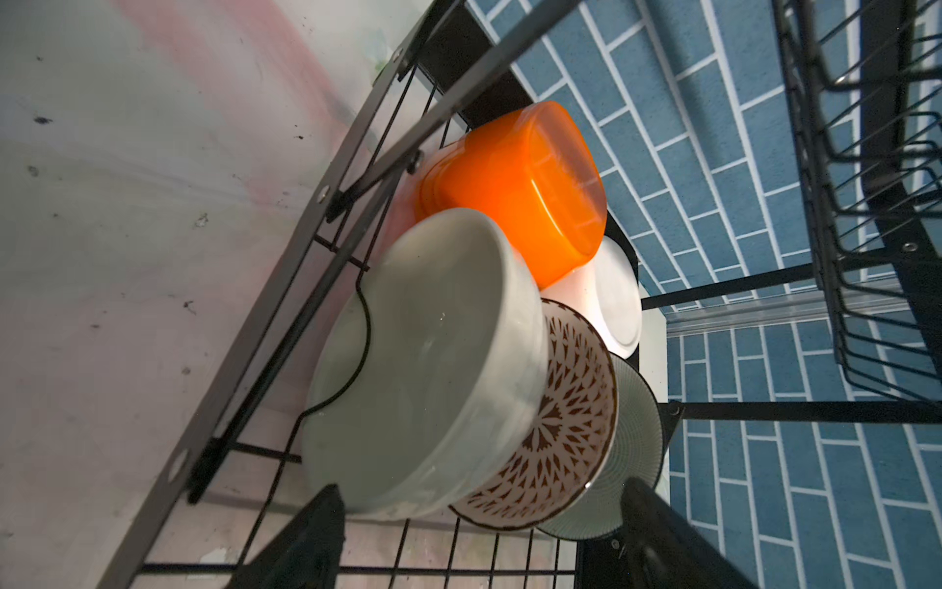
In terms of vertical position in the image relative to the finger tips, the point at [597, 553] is further down.
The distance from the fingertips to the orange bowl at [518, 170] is 13.8 cm.
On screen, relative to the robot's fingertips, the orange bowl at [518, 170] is higher.
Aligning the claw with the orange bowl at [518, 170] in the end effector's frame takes 2.0 cm to the right and 7.0 cm up.
